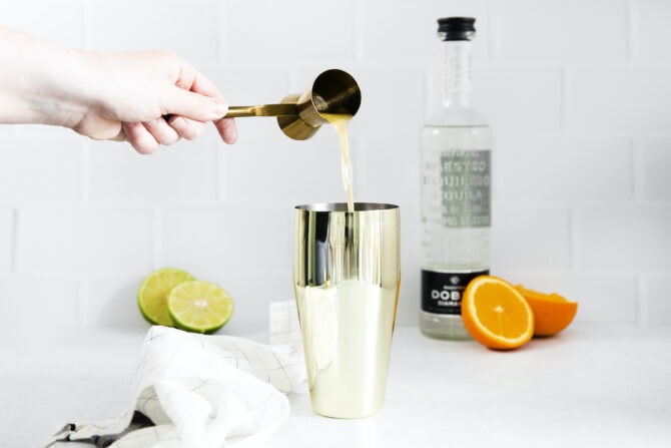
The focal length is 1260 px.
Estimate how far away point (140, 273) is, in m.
1.21
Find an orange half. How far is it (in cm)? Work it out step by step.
Position in the image: (497, 314)
Endpoints: (469, 284), (525, 343)
Apparent size = √((525 - 469)² + (343 - 284)²) = 81 px
Real size ≈ 7.0 cm
Distance = focal length × real size / apparent size = 1260 × 7.0 / 81 = 108.9 cm
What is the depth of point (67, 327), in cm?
121.5
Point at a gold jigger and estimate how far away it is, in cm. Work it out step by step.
Position in the image: (309, 105)
Endpoints: (226, 116), (360, 90)
Apparent size = √((360 - 226)² + (116 - 90)²) = 136 px
Real size ≈ 10.6 cm
Distance = focal length × real size / apparent size = 1260 × 10.6 / 136 = 98.2 cm
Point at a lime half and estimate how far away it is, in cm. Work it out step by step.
Position in the image: (199, 306)
Endpoints: (167, 302), (232, 311)
Apparent size = √((232 - 167)² + (311 - 302)²) = 66 px
Real size ≈ 6.0 cm
Distance = focal length × real size / apparent size = 1260 × 6.0 / 66 = 114.5 cm
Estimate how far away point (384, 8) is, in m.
1.19
